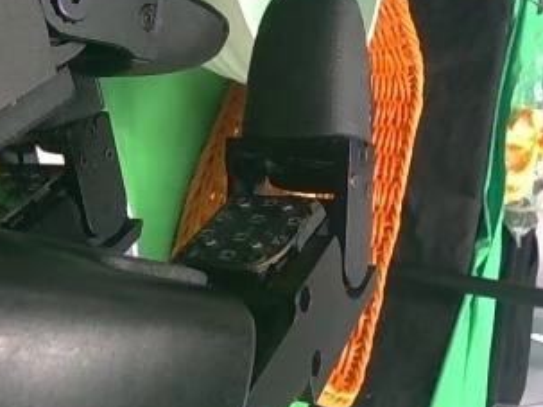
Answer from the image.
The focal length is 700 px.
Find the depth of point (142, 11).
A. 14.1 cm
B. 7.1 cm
A. 14.1 cm
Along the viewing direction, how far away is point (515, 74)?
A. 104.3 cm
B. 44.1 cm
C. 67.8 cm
A. 104.3 cm
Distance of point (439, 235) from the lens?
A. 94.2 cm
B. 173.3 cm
A. 94.2 cm
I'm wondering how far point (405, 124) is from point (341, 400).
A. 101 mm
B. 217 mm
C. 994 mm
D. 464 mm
B. 217 mm
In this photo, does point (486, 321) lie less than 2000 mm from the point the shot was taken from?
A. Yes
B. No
A. Yes
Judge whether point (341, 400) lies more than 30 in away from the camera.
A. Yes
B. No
B. No
